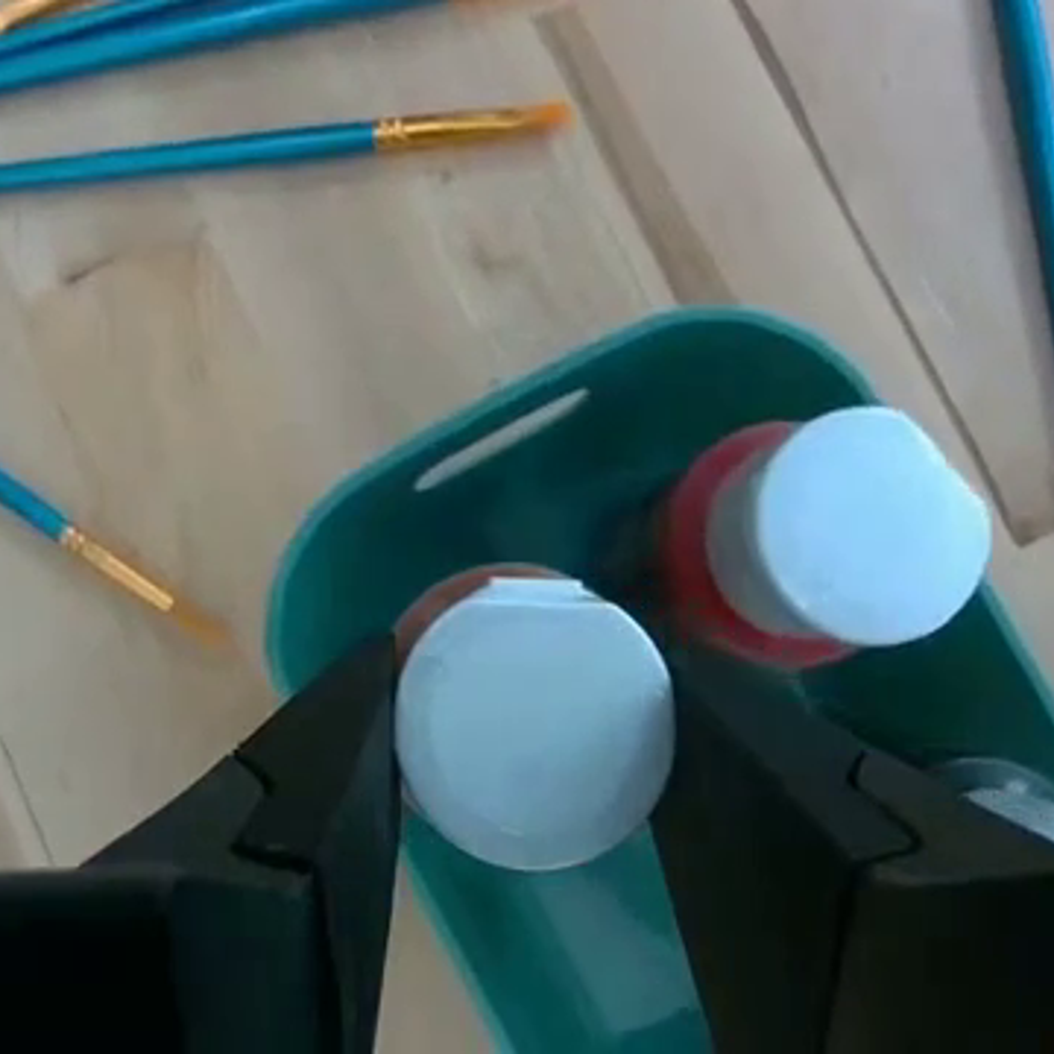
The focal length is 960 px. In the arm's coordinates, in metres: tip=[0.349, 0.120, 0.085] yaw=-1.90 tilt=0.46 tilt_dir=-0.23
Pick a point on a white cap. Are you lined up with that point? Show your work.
White cap: pixel (537, 727)
Spot straight below the gripper: (542, 681)
Gap right in the image ≈ -0.001 m
Gap up in the image ≈ -0.003 m
Image right, in the arm's axes = (cos(yaw), sin(yaw)) = (cos(-1.90), sin(-1.90)) = (-0.323, -0.946)
Image up, in the arm's axes = (-sin(yaw), cos(yaw)) = (0.946, -0.323)
Move = gap right * image right + gap up * image up = -0.001 * (-0.323, -0.946) + (-0.003) * (0.946, -0.323) = (-0.003, 0.002) m
New position = tip + move = (0.349, 0.120) + (-0.003, 0.002) = (0.346, 0.122) m
Length of the move = sqrt((-0.003)^2 + 0.002^2) = 0.004 m
Lined up (within 0.02 m)? 0.004 < 0.02, so yes
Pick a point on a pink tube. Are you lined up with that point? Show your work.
Pink tube: pixel (850, 528)
Spot straight below the gripper: (542, 681)
Gap right in the image ≈ 0.034 m
Gap up in the image ≈ 0.017 m
Image right, in the arm's axes = (cos(yaw), sin(yaw)) = (cos(-1.90), sin(-1.90)) = (-0.323, -0.946)
Image up, in the arm's axes = (-sin(yaw), cos(yaw)) = (0.946, -0.323)
Move = gap right * image right + gap up * image up = 0.034 * (-0.323, -0.946) + 0.017 * (0.946, -0.323) = (0.005, -0.038) m
New position = tip + move = (0.349, 0.120) + (0.005, -0.038) = (0.354, 0.082) m
Length of the move = sqrt(0.005^2 + (-0.038)^2) = 0.038 m
Lined up (within 0.02 m)? 0.038 >= 0.02, so no
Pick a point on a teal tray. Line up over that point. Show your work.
Teal tray: pixel (393, 502)
Spot straight below the gripper: (542, 681)
Gap right in the image ≈ -0.022 m
Gap up in the image ≈ 0.026 m
Image right, in the arm's axes = (cos(yaw), sin(yaw)) = (cos(-1.90), sin(-1.90)) = (-0.323, -0.946)
Image up, in the arm's axes = (-sin(yaw), cos(yaw)) = (0.946, -0.323)
Move = gap right * image right + gap up * image up = -0.022 * (-0.323, -0.946) + 0.026 * (0.946, -0.323) = (0.032, 0.012) m
New position = tip + move = (0.349, 0.120) + (0.032, 0.012) = (0.381, 0.132) m
Length of the move = sqrt(0.032^2 + 0.012^2) = 0.034 m
Already lined up (within 0.02 m)? 0.034 >= 0.02, so no
